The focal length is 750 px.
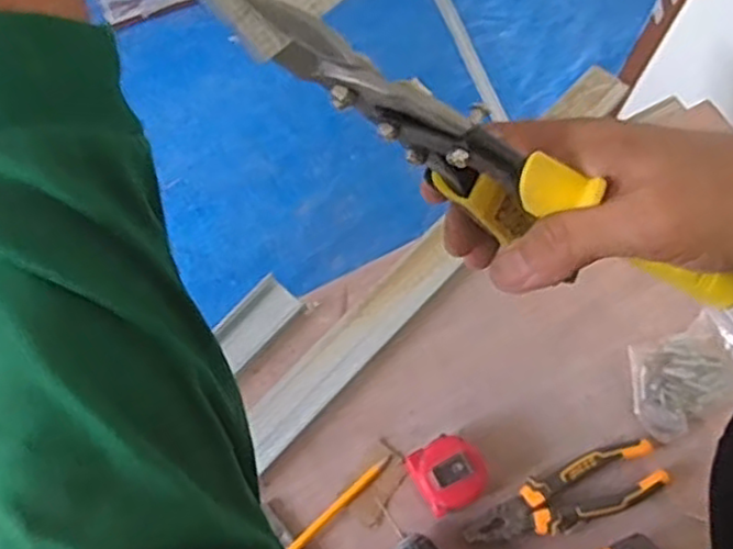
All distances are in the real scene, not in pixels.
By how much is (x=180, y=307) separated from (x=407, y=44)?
1613 mm

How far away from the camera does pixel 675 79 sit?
3.966 ft

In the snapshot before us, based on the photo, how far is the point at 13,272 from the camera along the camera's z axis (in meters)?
0.243

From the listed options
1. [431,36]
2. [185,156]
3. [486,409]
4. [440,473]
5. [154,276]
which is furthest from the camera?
[431,36]

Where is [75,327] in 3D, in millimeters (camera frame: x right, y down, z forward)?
(-99, 18, 250)

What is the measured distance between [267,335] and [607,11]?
1.442 metres

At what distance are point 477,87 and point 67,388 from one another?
163.6 cm

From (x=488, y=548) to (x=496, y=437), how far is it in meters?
0.105

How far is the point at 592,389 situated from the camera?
751 mm

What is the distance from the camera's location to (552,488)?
693mm

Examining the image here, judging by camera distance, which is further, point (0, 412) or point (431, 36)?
point (431, 36)

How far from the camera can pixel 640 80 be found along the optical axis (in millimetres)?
1282

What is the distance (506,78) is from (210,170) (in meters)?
0.713

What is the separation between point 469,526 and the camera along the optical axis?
684 mm

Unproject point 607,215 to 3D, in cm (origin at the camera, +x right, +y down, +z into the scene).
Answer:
(9.3, -2.3, 29.7)

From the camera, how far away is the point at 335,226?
5.253ft

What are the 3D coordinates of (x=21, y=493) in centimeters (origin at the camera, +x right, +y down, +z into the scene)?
(-11.3, 7.2, 23.8)

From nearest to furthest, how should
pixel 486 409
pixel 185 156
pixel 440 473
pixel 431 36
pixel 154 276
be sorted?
1. pixel 154 276
2. pixel 440 473
3. pixel 486 409
4. pixel 185 156
5. pixel 431 36

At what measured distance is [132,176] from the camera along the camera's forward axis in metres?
0.274

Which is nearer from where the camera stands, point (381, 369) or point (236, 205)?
point (381, 369)

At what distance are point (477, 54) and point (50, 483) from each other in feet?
5.474

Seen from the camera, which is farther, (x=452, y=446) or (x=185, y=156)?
(x=185, y=156)

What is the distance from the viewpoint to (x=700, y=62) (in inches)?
44.30
